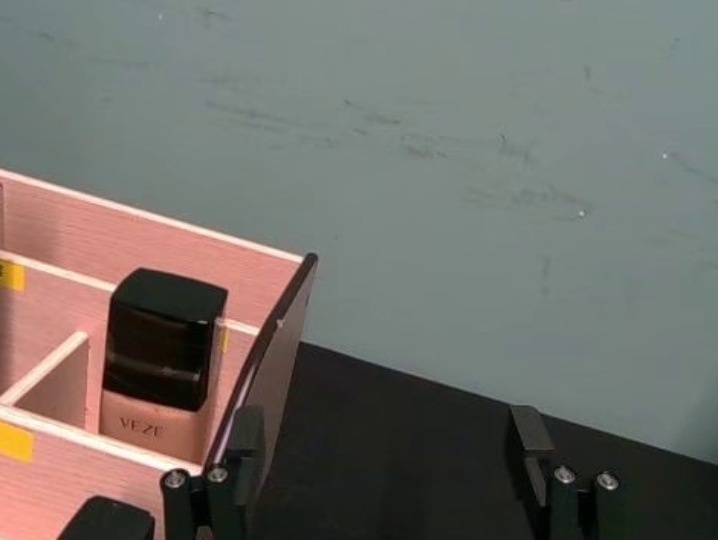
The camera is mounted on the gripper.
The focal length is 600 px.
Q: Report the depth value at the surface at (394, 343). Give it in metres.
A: 0.474m
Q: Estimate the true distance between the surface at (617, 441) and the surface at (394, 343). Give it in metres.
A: 0.179m
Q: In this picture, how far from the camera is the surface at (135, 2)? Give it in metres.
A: 0.397m
